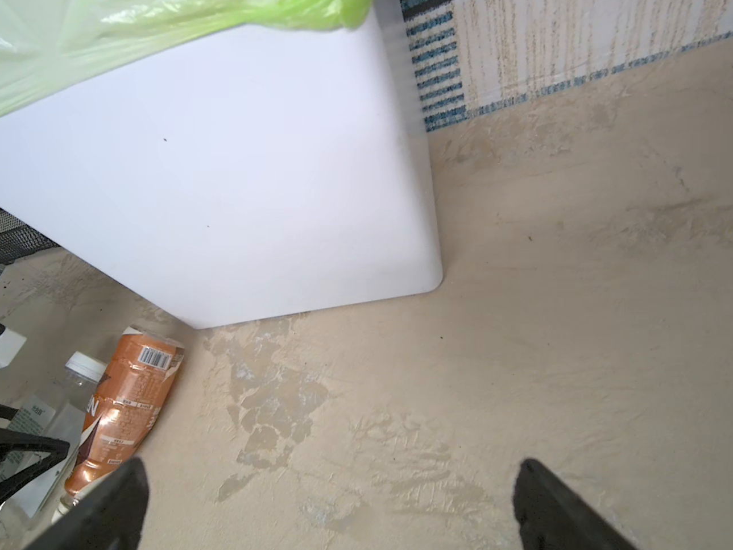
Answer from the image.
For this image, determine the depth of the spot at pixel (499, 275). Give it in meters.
about 0.318 m

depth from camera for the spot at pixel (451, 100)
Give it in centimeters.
about 43.1 cm

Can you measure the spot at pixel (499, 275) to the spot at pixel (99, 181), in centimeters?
about 28.9 cm

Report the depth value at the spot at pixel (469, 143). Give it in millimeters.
about 402 mm

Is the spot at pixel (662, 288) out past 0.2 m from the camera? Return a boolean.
true

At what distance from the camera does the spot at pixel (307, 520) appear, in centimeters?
about 27.0 cm

